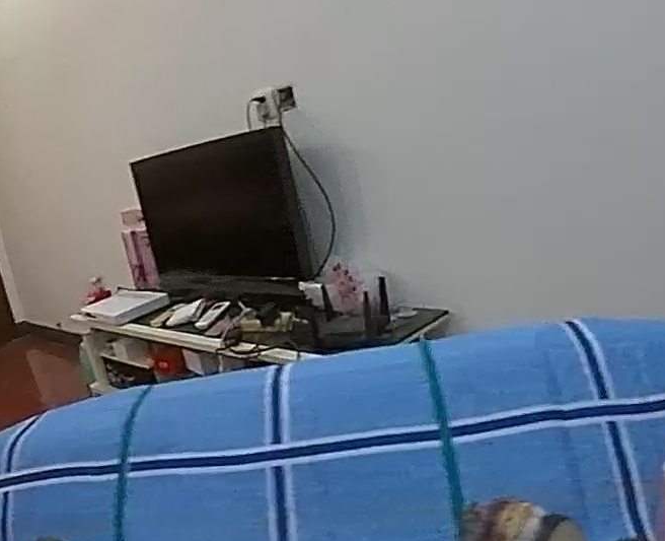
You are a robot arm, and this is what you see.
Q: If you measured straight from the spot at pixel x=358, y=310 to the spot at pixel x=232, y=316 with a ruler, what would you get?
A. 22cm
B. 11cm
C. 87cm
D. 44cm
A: D. 44cm
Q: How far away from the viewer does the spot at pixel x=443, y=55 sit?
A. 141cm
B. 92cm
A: A. 141cm
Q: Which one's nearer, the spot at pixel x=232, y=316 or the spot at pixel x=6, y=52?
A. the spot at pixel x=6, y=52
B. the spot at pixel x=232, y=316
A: B. the spot at pixel x=232, y=316
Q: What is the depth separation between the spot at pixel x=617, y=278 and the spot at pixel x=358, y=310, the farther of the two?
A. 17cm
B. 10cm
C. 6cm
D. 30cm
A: D. 30cm
